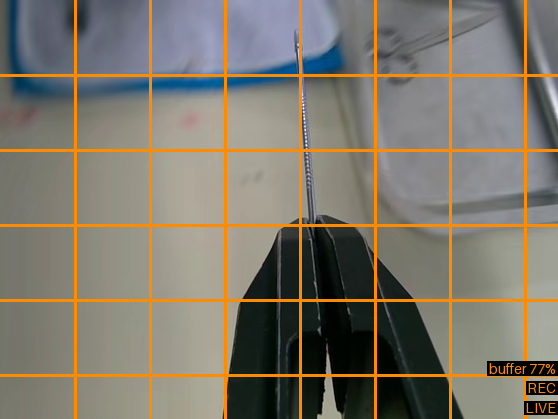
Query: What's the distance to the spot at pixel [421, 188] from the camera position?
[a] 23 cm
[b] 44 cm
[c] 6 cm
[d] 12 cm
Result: [a] 23 cm
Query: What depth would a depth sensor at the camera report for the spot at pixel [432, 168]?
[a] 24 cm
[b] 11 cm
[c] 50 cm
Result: [a] 24 cm
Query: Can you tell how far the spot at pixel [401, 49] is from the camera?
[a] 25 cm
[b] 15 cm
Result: [a] 25 cm
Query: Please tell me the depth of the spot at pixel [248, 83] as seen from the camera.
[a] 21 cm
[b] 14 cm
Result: [a] 21 cm
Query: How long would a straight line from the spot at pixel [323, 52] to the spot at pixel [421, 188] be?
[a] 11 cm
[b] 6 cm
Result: [a] 11 cm
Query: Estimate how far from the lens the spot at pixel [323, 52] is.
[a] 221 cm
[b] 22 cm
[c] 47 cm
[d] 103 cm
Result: [b] 22 cm
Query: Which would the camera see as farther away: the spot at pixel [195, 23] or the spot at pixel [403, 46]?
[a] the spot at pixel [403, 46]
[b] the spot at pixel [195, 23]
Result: [a] the spot at pixel [403, 46]
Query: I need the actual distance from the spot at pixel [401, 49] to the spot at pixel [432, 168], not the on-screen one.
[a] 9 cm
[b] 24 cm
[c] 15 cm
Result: [a] 9 cm
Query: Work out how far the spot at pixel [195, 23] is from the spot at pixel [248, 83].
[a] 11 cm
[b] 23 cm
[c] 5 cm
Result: [c] 5 cm
